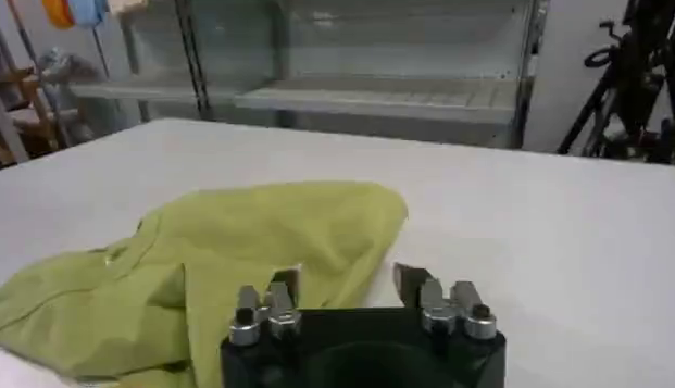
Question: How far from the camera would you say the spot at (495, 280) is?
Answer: Roughly 273 millimetres.

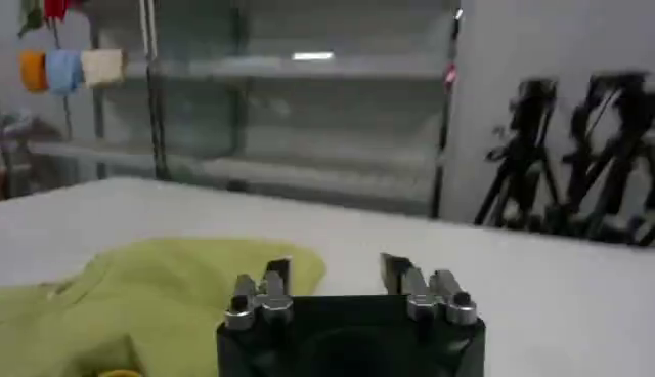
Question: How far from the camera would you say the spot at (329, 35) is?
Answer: Roughly 1285 millimetres.

